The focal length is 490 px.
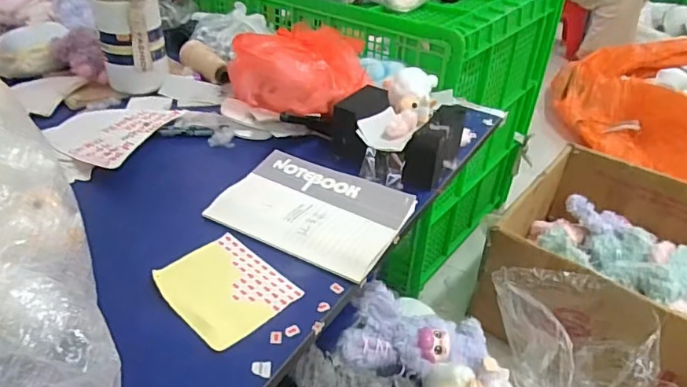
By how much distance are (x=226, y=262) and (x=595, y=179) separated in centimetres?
108.5

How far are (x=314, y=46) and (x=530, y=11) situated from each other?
0.560m

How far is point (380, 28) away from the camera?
89.9 cm

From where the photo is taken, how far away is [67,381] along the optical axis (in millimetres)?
319

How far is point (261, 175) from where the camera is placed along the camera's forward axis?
60.9 centimetres

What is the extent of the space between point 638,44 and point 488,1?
4.897 ft

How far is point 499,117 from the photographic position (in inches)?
31.77

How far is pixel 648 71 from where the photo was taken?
207.9 centimetres

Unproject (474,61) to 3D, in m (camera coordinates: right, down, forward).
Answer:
(0.240, -0.242, 0.908)

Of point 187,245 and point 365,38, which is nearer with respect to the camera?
point 187,245

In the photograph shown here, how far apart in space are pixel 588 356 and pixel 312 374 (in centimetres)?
45.8

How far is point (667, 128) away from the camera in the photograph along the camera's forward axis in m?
1.715

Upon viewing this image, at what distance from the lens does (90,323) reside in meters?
0.369

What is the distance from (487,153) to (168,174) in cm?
81.6

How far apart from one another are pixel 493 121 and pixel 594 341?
1.275 feet

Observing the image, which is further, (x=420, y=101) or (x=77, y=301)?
(x=420, y=101)

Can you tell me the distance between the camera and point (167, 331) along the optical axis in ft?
1.353

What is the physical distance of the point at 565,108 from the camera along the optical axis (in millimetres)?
1904

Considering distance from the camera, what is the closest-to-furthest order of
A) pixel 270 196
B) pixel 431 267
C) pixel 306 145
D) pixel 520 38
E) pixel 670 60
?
pixel 270 196 → pixel 306 145 → pixel 520 38 → pixel 431 267 → pixel 670 60

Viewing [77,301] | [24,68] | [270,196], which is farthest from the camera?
[24,68]

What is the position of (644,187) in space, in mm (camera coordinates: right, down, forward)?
(736, -14, 1208)

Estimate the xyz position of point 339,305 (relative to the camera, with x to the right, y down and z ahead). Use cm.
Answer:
(-0.3, 10.7, 47.1)
